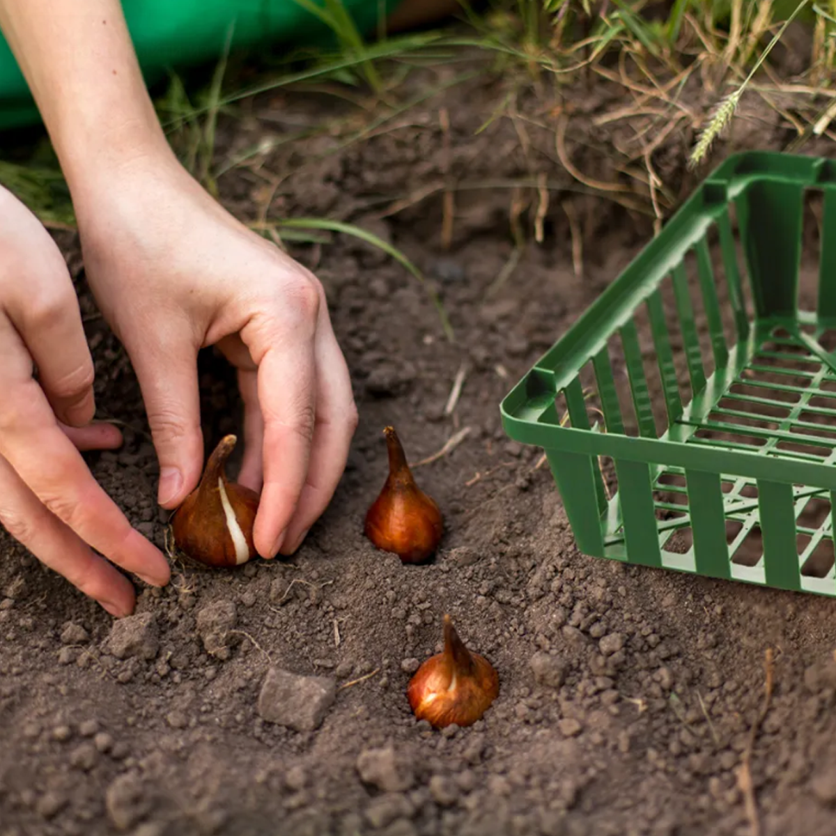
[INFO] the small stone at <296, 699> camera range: 535 millimeters.
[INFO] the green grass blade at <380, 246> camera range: 721 millimeters.
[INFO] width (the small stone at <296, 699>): 23 millimeters.
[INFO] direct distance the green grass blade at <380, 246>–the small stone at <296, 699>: 246 millimeters.
